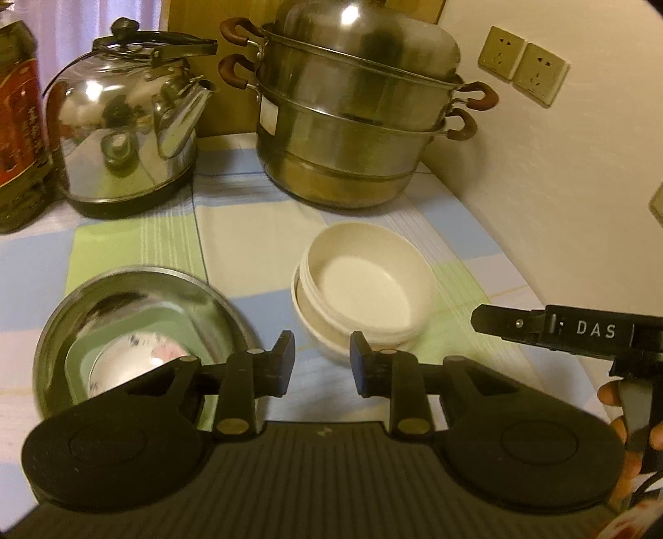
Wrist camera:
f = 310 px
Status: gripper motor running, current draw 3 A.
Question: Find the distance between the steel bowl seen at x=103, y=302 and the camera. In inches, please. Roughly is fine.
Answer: About 10 in.

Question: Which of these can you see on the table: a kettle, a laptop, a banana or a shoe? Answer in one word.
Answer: Kettle

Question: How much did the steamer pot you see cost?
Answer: Can't tell from a photo.

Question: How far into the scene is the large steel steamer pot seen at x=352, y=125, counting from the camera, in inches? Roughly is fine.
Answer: About 13 in.

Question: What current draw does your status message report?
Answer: The reported current draw is 3 A.

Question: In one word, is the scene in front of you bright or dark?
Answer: Bright

